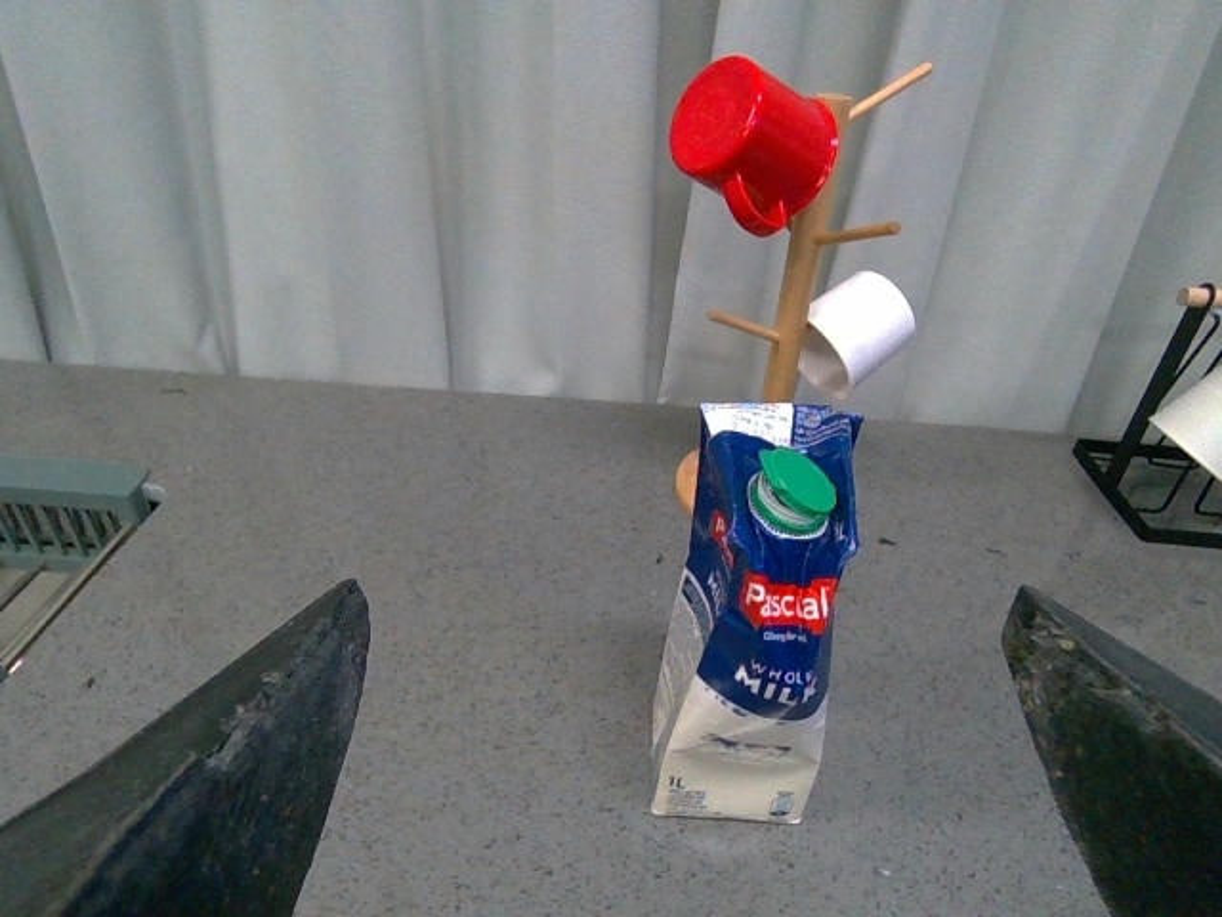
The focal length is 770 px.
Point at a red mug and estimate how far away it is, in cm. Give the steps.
Pixel: (751, 119)
Edge pixels: (694, 81), (817, 196)
Size in the image = sqrt((817 - 694)**2 + (196 - 81)**2) = 168 px
Actual size ~ 9.2 cm
Depth = focal length * actual size / size in the image = 770 * 9.2 / 168 = 42.2 cm
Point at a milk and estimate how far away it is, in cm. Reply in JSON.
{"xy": [758, 631], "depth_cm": 27.8}
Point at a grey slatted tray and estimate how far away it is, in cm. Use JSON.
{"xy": [67, 507], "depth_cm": 56.5}
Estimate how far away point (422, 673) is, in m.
0.44
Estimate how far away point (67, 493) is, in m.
0.56
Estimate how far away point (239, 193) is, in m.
0.63
